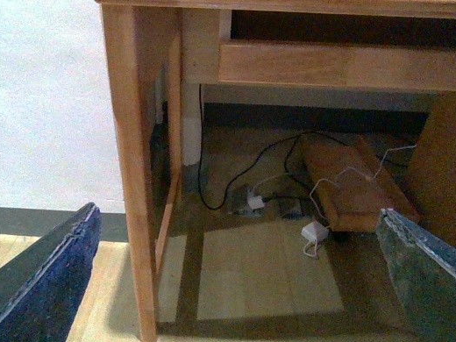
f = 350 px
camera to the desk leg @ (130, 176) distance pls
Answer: 524 mm
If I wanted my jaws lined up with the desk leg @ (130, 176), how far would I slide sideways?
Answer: 124 mm to the left
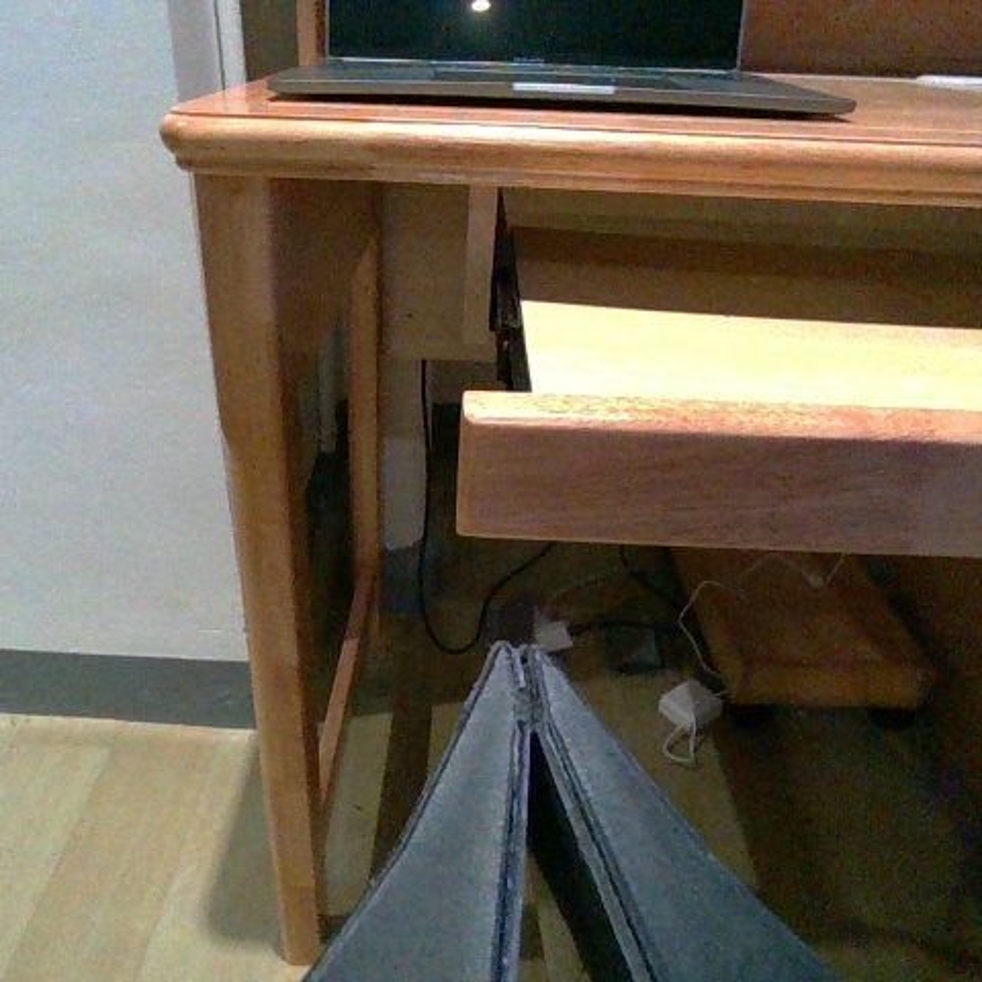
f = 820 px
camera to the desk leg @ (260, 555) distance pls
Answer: 512 mm
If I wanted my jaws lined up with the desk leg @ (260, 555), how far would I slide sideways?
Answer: 121 mm to the left
